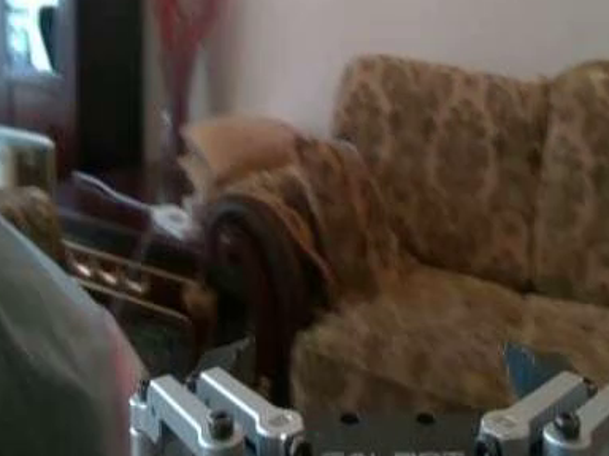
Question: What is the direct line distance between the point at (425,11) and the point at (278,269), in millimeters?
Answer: about 1098 mm

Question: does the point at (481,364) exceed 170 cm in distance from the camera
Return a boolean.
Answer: false

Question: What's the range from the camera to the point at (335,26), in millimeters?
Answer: about 2162 mm

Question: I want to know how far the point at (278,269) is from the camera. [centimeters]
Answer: about 138.8 cm

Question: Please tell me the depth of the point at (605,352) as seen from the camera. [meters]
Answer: about 1.223 m

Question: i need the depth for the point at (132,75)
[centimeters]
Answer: about 258.2 cm

